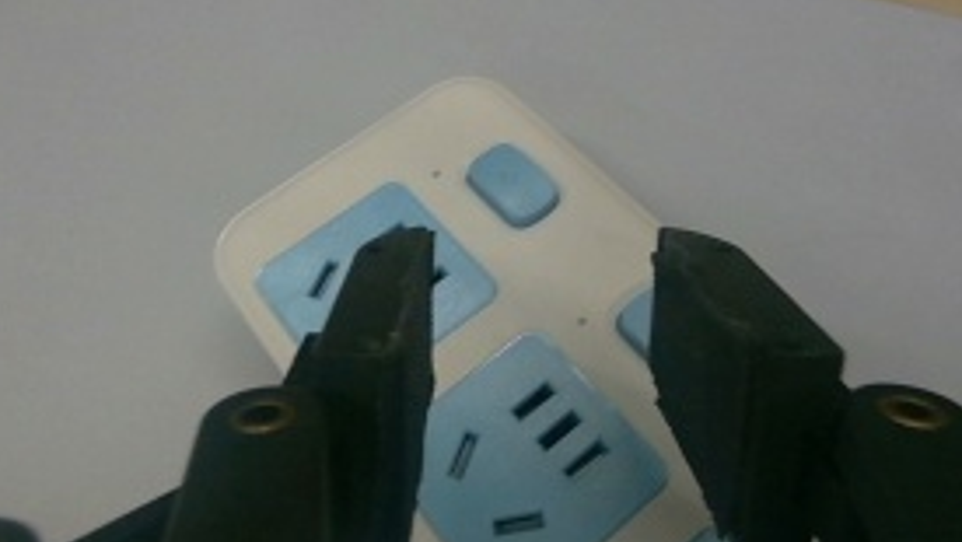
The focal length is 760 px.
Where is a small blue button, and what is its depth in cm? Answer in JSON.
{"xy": [512, 183], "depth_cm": 14.7}
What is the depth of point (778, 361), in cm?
7.2
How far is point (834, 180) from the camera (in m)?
0.179
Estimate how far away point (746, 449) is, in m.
0.074
